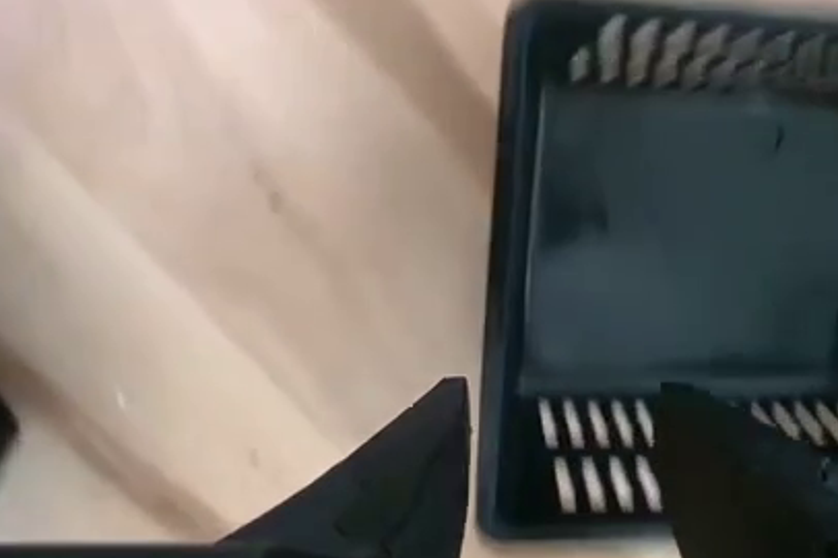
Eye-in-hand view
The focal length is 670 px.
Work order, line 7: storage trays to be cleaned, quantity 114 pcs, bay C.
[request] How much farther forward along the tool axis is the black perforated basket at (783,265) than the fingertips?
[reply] about 9.9cm
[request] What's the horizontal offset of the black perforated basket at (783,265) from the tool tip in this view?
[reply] 7.4cm to the right
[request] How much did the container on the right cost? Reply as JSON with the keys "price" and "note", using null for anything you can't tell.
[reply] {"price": null, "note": "The price can't be told from the photo."}
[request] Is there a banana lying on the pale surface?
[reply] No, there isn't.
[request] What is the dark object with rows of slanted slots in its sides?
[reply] A basket.
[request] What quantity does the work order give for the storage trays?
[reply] 114 pcs
